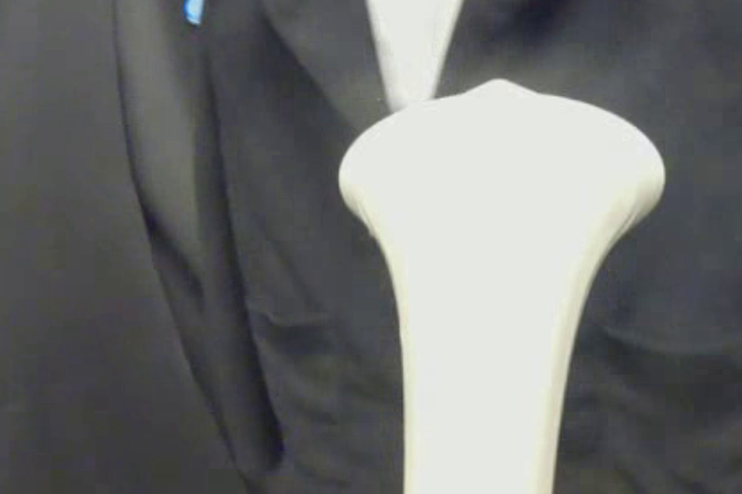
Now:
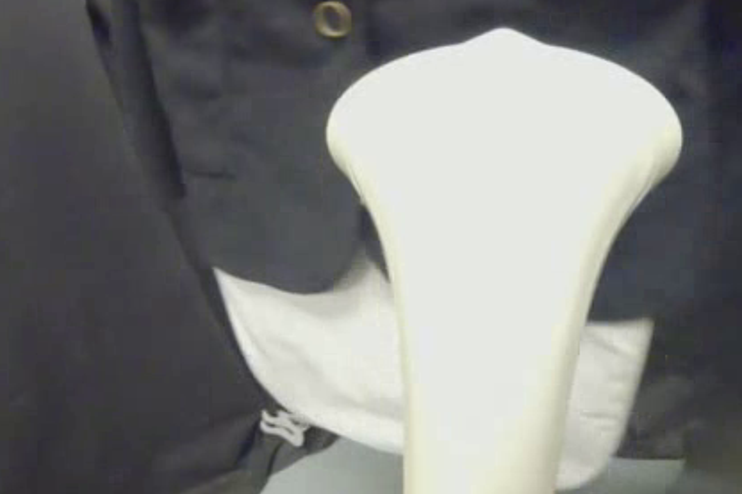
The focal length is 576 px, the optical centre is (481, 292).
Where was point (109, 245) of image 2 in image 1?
[158, 438]
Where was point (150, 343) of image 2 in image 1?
out of view
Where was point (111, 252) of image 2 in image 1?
[159, 445]
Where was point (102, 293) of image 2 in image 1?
[148, 480]
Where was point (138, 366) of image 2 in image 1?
out of view
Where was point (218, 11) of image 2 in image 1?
[331, 335]
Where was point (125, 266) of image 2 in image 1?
[171, 458]
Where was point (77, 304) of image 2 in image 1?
[124, 487]
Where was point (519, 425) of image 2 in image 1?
moved
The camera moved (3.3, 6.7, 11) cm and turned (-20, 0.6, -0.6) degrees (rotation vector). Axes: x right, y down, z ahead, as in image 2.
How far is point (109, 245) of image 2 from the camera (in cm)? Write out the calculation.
In image 1: (158, 438)
Lens distortion: too large to triangulate
Depth ≈ 81.7 cm
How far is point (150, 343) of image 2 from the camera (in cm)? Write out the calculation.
In image 1: out of view, so can't triangulate
Depth ≈ 95.9 cm
